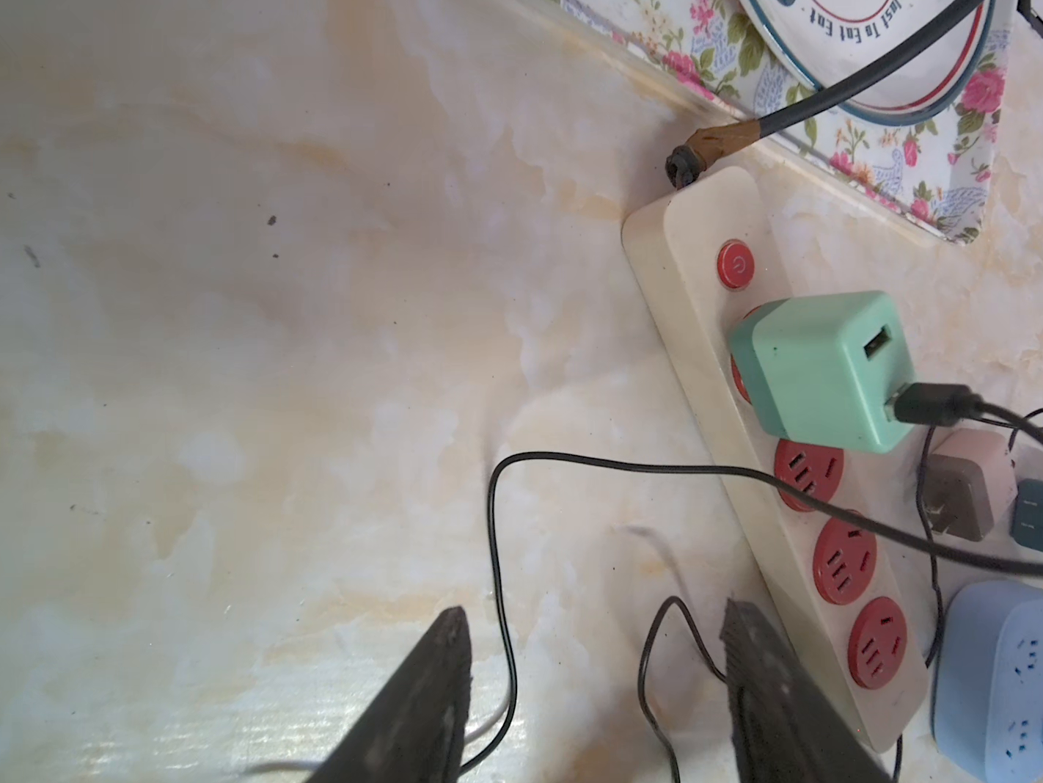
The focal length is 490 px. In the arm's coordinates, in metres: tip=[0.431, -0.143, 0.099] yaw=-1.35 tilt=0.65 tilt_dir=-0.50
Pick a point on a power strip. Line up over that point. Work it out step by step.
Power strip: pixel (676, 234)
Going straight down, the gripper lands at: (482, 523)
Error right in the image ≈ 0.060 m
Error up in the image ≈ 0.092 m
Image right, in the arm's axes = (cos(yaw), sin(yaw)) = (cos(-1.35), sin(-1.35)) = (0.219, -0.976)
Image up, in the arm's axes = (-sin(yaw), cos(yaw)) = (0.976, 0.219)
Move = error right × image right + error up × image up = 0.060 × (0.219, -0.976) + 0.092 × (0.976, 0.219) = (0.103, -0.038) m
Target = tip + move = (0.431, -0.143) + (0.103, -0.038) = (0.534, -0.181) m
Distance to move = √(0.103² + (-0.038)²) = 0.110 m
Lined up already (within 0.02 m)? 0.110 ≥ 0.02, so no
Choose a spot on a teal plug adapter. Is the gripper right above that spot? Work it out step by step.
Teal plug adapter: pixel (823, 359)
Going straight down, the gripper lands at: (482, 523)
Error right in the image ≈ 0.081 m
Error up in the image ≈ 0.051 m
Image right, in the arm's axes = (cos(yaw), sin(yaw)) = (cos(-1.35), sin(-1.35)) = (0.219, -0.976)
Image up, in the arm's axes = (-sin(yaw), cos(yaw)) = (0.976, 0.219)
Move = error right × image right + error up × image up = 0.081 × (0.219, -0.976) + 0.051 × (0.976, 0.219) = (0.068, -0.068) m
Target = tip + move = (0.431, -0.143) + (0.068, -0.068) = (0.499, -0.211) m
Distance to move = √(0.068² + (-0.068)²) = 0.096 m
Lined up (within 0.02 m)? 0.096 ≥ 0.02, so no
